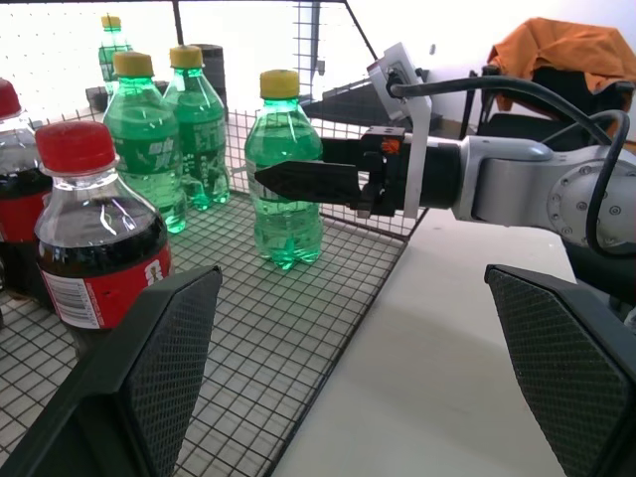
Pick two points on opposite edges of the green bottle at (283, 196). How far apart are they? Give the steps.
True size ≈ 16.1 cm
Endpoints: (282, 70), (284, 268)
Size in pixels = sqrt((284 - 282)^2 + (268 - 70)^2) = 198 px
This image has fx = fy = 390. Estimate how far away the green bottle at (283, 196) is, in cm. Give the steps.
Distance from the camera = focal length * true size / size in pixels = 390 * 16.1 / 198 = 31.7 cm
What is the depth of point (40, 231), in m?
0.179
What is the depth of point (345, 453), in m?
0.212
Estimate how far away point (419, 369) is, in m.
0.261
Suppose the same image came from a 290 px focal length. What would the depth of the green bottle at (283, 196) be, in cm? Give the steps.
Distance from the camera = focal length * true size / size in pixels = 290 * 16.1 / 198 = 23.6 cm
